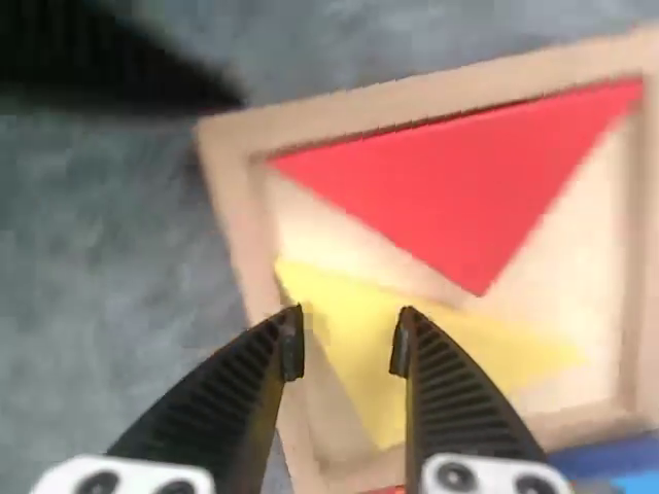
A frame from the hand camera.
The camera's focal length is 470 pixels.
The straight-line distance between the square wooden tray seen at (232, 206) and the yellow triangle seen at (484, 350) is 0.085 m.
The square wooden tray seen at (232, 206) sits 0.119 m from the camera.
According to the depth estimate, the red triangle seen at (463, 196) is 0.124 m from the camera.
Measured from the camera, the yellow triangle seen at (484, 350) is 0.141 m away.
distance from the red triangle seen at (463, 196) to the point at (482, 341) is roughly 0.046 m
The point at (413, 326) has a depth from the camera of 0.117 m.
